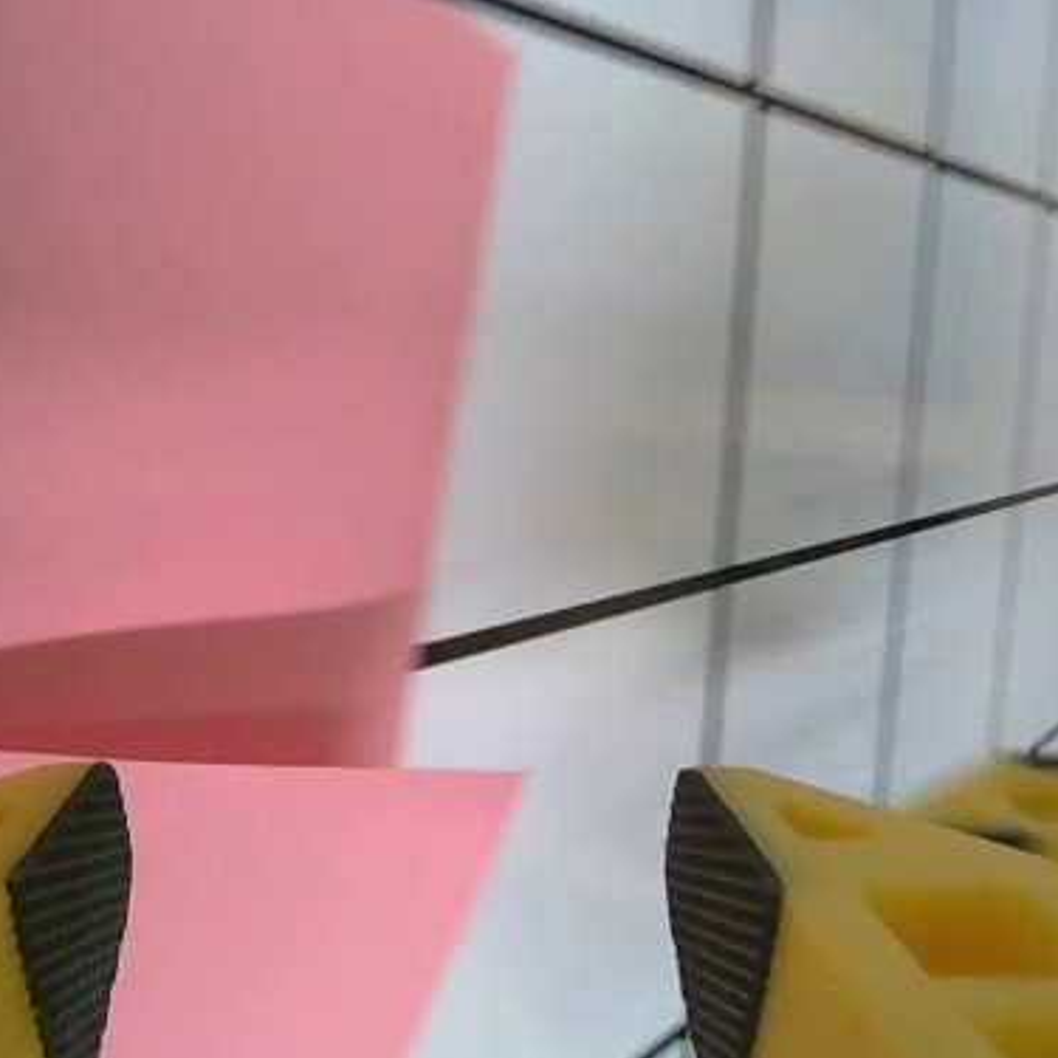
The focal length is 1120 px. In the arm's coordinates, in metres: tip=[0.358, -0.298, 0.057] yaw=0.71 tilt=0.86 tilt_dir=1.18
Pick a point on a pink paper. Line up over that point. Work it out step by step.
Pink paper: at (119, 297)
Spot straight below the gripper: (78, 672)
Offset right in the image: about 0.007 m
Offset up in the image: about 0.043 m
Image right, in the arm's axes = (cos(yaw), sin(yaw)) = (cos(0.71), sin(0.71)) = (0.758, 0.652)
Image up, in the arm's axes = (-sin(yaw), cos(yaw)) = (-0.652, 0.758)
Move = offset right * image right + offset up * image up = 0.007 * (0.758, 0.652) + 0.043 * (-0.652, 0.758) = (-0.023, 0.037) m
Target = tip + move = (0.358, -0.298) + (-0.023, 0.037) = (0.335, -0.261) m
Length of the move = sqrt((-0.023)^2 + 0.037^2) = 0.044 m
Lined up before moving (within 0.02 m)? 0.044 >= 0.02, so no
